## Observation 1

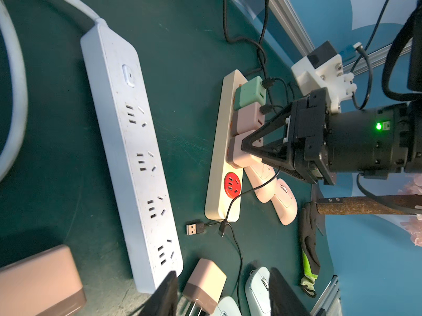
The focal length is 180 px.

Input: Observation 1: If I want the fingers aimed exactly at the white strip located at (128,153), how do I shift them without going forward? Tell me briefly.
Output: Roughly 0.082 m left and 0.032 m up.
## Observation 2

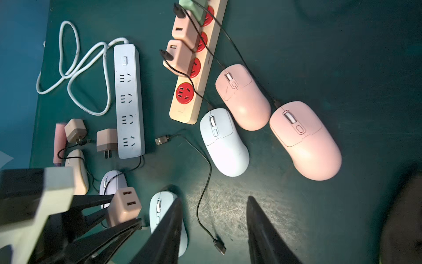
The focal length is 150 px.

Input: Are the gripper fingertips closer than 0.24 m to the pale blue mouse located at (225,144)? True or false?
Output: true
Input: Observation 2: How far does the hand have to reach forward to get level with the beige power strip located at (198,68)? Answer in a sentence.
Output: I'd say 0.219 m.
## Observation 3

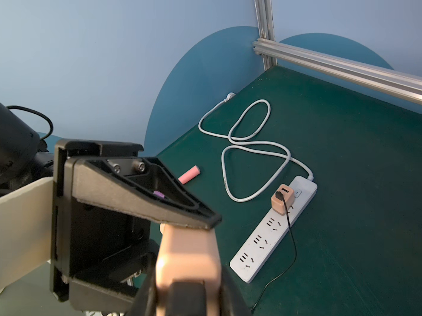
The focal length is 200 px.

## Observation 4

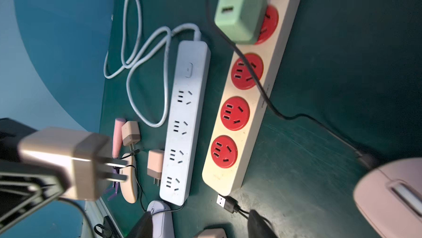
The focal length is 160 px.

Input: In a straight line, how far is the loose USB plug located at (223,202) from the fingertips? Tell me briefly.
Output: 0.131 m away.
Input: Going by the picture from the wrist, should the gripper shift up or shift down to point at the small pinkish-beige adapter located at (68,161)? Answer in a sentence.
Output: Move the hand up.
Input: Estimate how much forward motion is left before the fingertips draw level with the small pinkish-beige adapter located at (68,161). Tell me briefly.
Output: About 0.009 m along the axis.
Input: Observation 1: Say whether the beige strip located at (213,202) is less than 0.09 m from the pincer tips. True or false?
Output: false
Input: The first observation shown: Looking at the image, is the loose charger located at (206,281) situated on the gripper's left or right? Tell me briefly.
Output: Left, that's it.
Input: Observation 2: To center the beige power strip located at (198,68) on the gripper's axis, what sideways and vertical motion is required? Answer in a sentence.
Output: Jog 0.028 m left and 0.053 m up.
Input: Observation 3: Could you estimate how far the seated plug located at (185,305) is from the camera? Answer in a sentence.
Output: It's roughly 0.067 m from the lens.
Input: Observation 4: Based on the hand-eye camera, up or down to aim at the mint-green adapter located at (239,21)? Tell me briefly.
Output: Up, as the camera sees it.
